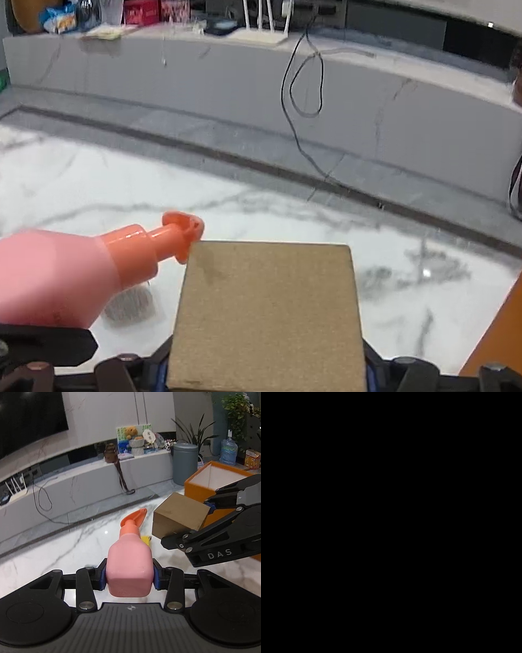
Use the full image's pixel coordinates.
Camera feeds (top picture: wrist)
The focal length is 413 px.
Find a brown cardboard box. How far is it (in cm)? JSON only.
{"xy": [268, 312], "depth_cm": 11.1}
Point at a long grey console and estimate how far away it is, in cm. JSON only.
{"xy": [329, 91], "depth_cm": 118.0}
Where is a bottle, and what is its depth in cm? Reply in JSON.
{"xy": [43, 279], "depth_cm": 12.6}
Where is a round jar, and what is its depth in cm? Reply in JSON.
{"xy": [131, 306], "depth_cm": 26.4}
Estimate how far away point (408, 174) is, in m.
1.199
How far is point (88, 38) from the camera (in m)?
1.488
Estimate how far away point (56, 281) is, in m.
0.128
